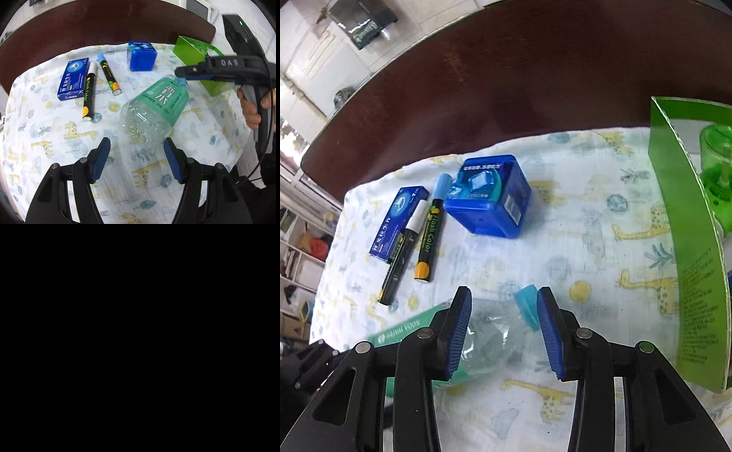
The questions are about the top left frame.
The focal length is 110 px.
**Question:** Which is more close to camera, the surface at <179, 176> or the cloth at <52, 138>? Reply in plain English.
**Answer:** Between the cloth at <52, 138> and the surface at <179, 176>, the nearer to the camera turns out to be the surface at <179, 176>.

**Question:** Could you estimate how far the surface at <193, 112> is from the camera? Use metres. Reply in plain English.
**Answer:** The surface at <193, 112> has a depth from the camera of 0.194m.

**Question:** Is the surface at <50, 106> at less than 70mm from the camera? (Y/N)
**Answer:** N

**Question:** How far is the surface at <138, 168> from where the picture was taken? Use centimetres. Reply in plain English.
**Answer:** From where the picture was taken, the surface at <138, 168> is about 13.1cm away.

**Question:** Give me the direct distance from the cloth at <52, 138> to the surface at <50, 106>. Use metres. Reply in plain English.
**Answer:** The real-world distance between the cloth at <52, 138> and the surface at <50, 106> is approximately 0.066m.

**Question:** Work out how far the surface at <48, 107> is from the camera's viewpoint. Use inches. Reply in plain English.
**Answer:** The distance from the camera to the surface at <48, 107> is 5.9in.

